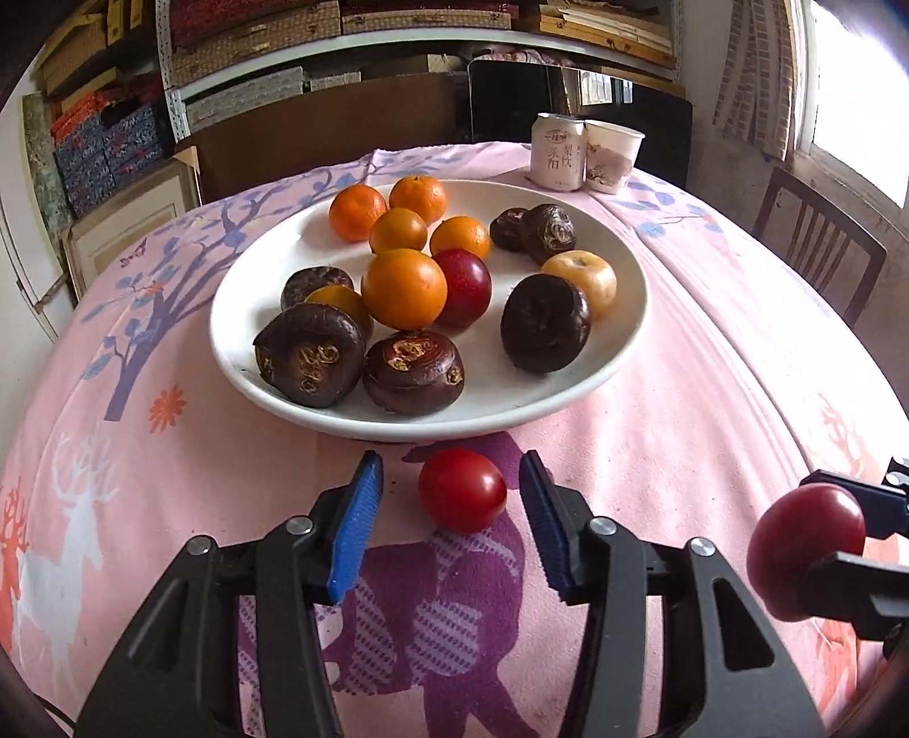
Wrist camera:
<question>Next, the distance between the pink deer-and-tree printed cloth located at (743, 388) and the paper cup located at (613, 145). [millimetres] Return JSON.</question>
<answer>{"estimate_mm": 299}</answer>
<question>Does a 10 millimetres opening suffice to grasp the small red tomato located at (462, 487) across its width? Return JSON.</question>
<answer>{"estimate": false}</answer>
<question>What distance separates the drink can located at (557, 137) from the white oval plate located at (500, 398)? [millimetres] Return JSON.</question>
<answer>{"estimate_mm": 319}</answer>
